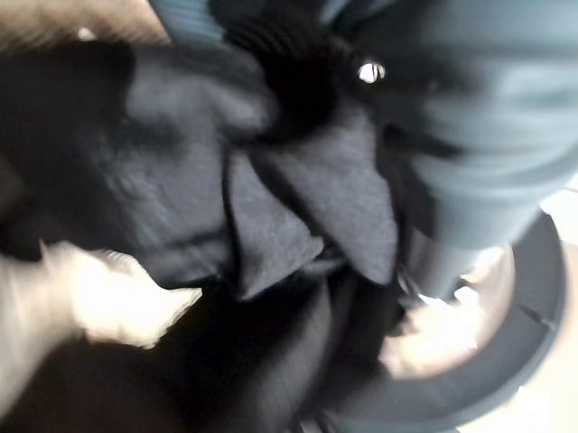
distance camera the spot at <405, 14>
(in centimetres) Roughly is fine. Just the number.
7
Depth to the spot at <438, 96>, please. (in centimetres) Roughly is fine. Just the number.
8
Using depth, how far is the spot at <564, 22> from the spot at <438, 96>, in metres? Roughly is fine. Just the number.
0.03
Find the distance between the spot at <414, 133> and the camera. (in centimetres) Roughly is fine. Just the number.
9
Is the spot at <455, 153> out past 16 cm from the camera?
No
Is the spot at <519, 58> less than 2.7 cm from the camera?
No
